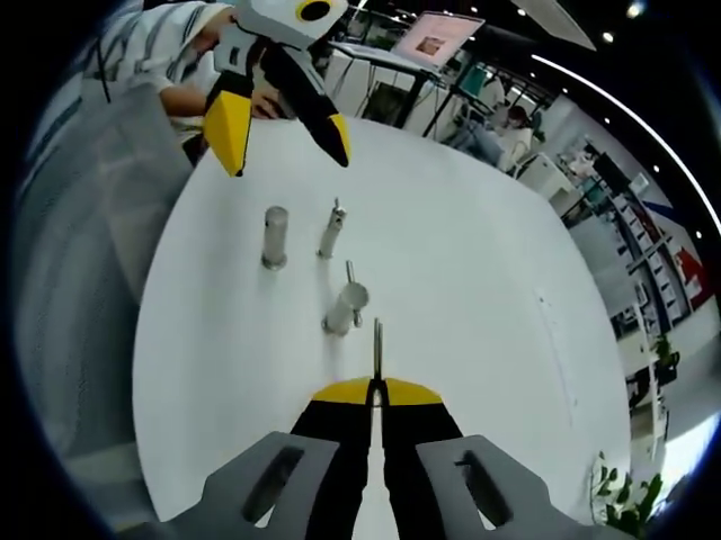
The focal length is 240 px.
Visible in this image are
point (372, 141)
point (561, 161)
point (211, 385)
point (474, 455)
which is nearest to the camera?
point (474, 455)

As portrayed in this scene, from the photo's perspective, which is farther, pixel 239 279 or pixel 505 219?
pixel 505 219

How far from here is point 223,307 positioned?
0.18 metres

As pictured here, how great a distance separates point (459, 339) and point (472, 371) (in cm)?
4.2

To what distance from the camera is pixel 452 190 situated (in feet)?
1.44

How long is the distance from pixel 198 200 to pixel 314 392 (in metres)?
0.25

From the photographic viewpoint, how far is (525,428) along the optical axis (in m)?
0.22

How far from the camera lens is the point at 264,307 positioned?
0.20 meters

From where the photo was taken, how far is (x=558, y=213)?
2.73 metres

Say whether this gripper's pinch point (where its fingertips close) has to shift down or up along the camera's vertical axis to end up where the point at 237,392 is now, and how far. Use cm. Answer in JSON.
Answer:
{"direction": "down", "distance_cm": 3.1}

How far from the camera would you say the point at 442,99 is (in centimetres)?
154.0

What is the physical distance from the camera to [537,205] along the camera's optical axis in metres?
0.69

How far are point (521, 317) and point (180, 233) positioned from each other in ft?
1.55

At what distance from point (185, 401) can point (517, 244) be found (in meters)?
0.58

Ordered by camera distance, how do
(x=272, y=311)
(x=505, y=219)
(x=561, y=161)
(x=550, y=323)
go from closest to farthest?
1. (x=272, y=311)
2. (x=550, y=323)
3. (x=505, y=219)
4. (x=561, y=161)

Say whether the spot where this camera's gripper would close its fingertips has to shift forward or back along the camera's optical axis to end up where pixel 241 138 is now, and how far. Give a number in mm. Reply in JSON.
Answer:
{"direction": "back", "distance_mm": 43}

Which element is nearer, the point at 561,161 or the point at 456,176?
the point at 456,176

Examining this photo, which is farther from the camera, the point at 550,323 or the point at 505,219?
the point at 505,219

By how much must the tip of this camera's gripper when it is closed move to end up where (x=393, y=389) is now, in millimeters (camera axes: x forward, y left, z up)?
(-28, -6, 11)

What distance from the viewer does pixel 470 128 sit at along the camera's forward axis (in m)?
1.71

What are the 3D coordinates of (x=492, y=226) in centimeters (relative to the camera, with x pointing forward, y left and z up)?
(43.0, -24.2, 9.8)

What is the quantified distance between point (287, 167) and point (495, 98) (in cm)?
409.2

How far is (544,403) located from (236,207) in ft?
1.63

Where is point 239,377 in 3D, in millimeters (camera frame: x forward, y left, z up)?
(159, 106, -82)

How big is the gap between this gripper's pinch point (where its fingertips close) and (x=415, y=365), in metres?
0.11

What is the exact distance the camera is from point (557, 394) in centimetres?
26.7

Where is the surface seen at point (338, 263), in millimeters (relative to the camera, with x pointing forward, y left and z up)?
(252, 35, 12)
